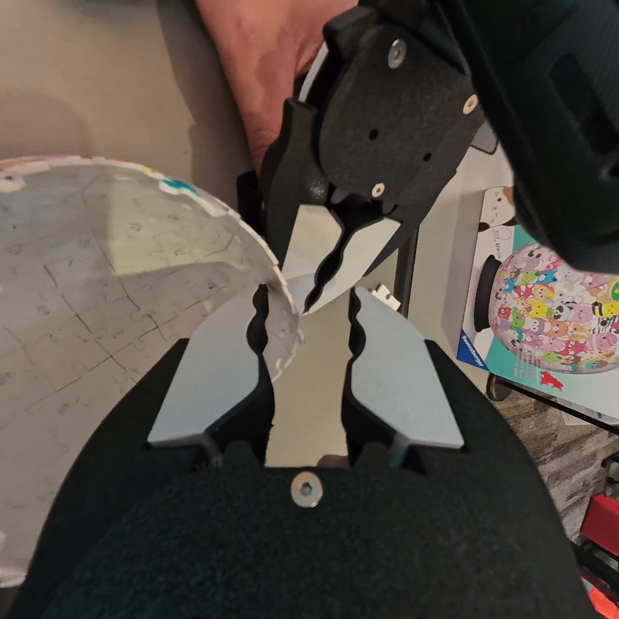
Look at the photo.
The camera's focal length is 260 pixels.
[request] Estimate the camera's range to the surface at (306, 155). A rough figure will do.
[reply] 94 millimetres
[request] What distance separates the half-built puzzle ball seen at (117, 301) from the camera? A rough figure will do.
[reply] 150 millimetres
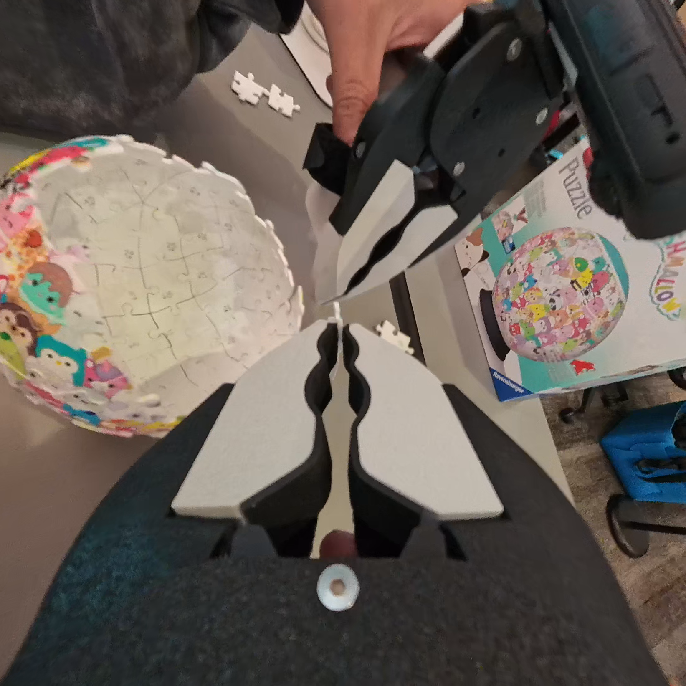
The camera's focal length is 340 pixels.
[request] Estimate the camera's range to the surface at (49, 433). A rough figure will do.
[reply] 177 millimetres
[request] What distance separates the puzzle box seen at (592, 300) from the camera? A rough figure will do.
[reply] 277 millimetres
